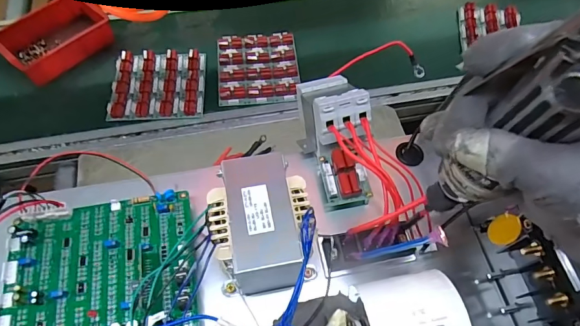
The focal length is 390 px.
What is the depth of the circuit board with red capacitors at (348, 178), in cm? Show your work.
Endpoints: (337, 147), (348, 208)
Actual span ~ 6.3 cm
Span in the image = sqrt((348 - 337)**2 + (208 - 147)**2) = 62 px
Distance from the camera = focal length * actual span / span in the image = 390 * 6.3 / 62 = 39.6 cm
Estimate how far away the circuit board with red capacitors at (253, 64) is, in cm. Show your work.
Endpoints: (217, 69), (298, 69)
Actual span ~ 16.9 cm
Span in the image = 298 - 217 = 81 px
Distance from the camera = focal length * actual span / span in the image = 390 * 16.9 / 81 = 81.4 cm
